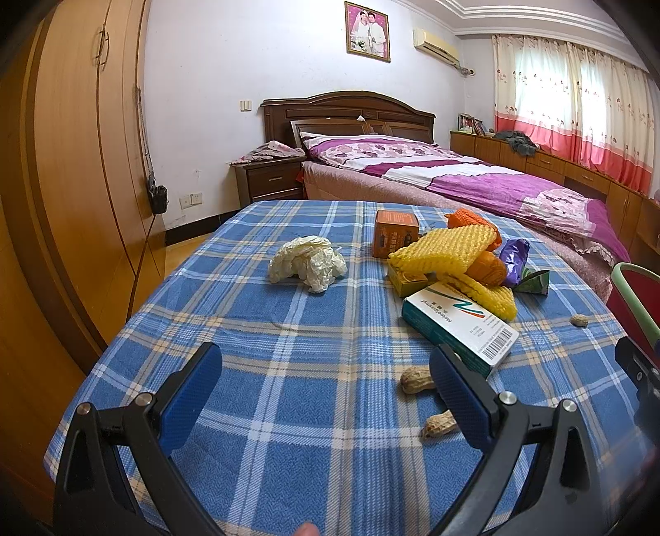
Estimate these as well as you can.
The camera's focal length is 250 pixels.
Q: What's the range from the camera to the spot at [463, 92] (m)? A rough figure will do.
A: 2.7
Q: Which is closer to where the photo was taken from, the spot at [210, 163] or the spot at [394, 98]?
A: spot at [210, 163]
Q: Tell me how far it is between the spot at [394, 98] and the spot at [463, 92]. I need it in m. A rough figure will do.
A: 1.7
